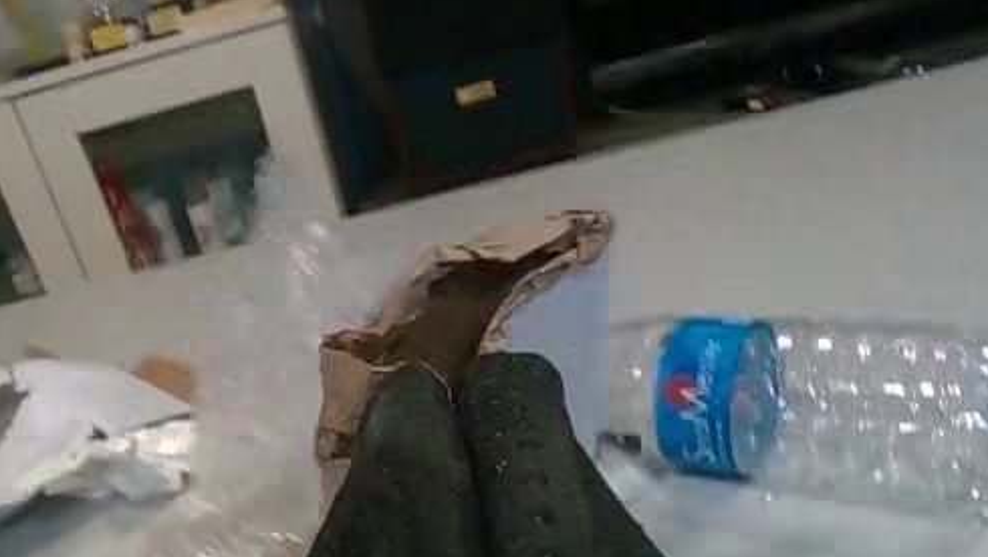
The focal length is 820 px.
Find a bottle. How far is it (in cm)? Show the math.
Position in the image: (874, 414)
Edges: (801, 491), (812, 322)
Span in the image = √((812 - 801)² + (491 - 322)²) = 169 px
Real span ≈ 5.2 cm
Distance from the camera = focal length · real span / span in the image = 820 · 5.2 / 169 = 25.2 cm
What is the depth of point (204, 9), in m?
1.209
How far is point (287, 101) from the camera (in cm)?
101.6
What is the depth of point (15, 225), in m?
1.107
